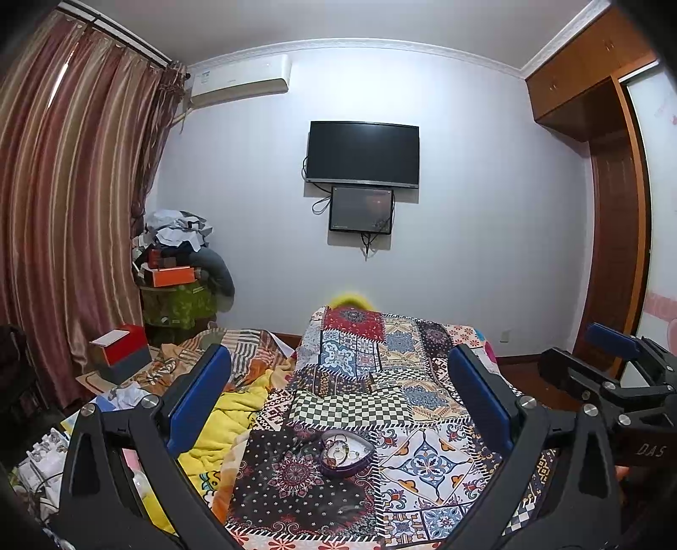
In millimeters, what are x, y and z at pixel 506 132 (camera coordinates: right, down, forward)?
(1269, -1068, 1461)

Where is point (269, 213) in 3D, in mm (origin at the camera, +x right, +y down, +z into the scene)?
(-482, -406, 1719)

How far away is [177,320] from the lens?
140.7 cm

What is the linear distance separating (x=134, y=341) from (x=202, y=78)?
1996 mm

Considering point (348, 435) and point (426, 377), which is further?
point (426, 377)

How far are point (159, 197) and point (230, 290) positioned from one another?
1.073 m

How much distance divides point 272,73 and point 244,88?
0.254 meters

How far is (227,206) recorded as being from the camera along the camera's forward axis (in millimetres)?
1731

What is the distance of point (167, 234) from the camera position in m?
1.417

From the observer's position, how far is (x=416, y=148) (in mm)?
1510

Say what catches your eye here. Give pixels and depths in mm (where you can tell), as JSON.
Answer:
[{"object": "cluttered stand", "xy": [177, 270], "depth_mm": 1361}, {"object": "patchwork bedspread", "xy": [427, 456], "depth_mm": 379}, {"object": "small dark purple heart-shaped dish", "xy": [347, 456], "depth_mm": 368}, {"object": "yellow blanket", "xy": [228, 428], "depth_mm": 469}, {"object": "wardrobe", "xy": [613, 237]}, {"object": "curtains", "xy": [72, 203]}]

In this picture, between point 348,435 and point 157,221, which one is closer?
point 348,435

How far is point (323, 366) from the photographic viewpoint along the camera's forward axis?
75.7 cm

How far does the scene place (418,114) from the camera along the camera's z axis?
4.972 feet

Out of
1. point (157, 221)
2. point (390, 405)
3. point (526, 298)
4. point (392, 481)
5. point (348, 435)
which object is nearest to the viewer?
point (392, 481)

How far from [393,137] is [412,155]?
0.171 m

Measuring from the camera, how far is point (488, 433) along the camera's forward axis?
0.069 m

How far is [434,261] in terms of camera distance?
167.6cm
